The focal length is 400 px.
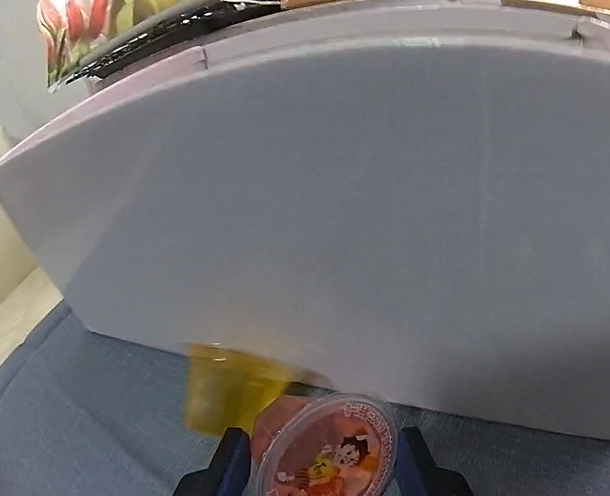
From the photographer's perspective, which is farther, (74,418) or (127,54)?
(127,54)

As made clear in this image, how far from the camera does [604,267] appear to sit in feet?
0.218

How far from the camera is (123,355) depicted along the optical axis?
197mm

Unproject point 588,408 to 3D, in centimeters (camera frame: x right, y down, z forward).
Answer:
(9.0, 4.5, 9.3)

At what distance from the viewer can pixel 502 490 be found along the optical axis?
0.100 meters

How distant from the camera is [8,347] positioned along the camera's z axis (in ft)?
2.271

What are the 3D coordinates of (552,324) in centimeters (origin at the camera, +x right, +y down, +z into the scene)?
(6.1, 1.6, 8.2)

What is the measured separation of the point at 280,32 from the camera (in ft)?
0.863

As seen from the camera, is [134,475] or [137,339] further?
[137,339]

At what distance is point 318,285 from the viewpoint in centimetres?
10.8

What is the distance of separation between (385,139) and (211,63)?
28.0 cm

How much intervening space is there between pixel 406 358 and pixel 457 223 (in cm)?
5.2

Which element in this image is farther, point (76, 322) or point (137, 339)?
point (76, 322)

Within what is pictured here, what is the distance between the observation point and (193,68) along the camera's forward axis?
291mm

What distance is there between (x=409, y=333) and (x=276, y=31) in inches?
9.85

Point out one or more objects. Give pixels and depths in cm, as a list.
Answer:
- yellow cup (224,392): 12.4 cm
- red jelly cup (326,472): 10.0 cm
- white box (390,203): 8.3 cm

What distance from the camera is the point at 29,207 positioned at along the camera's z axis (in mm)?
149

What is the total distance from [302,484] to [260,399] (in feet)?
0.115
